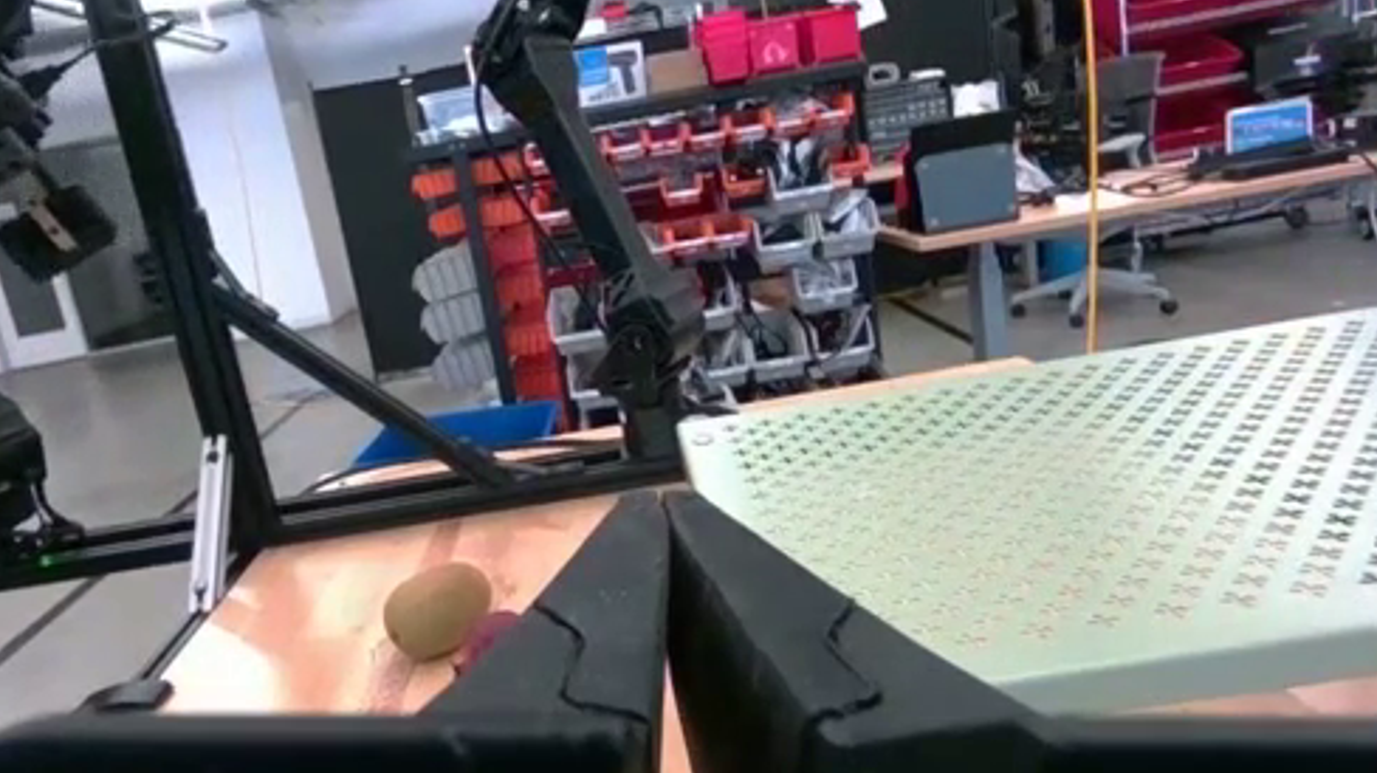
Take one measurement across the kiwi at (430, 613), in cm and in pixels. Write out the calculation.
Actual span: about 6.7 cm
Edge pixels: (398, 646), (476, 568)
Apparent span = sqrt((476 - 398)^2 + (646 - 568)^2) = 110 px
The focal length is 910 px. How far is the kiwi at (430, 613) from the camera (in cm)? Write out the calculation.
Distance = focal length * actual span / apparent span = 910 * 6.7 / 110 = 55.4 cm
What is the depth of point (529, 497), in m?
0.786
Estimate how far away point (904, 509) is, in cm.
30.9
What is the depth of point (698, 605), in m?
0.081
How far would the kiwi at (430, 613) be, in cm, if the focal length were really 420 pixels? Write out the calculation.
Distance = focal length * actual span / apparent span = 420 * 6.7 / 110 = 25.6 cm
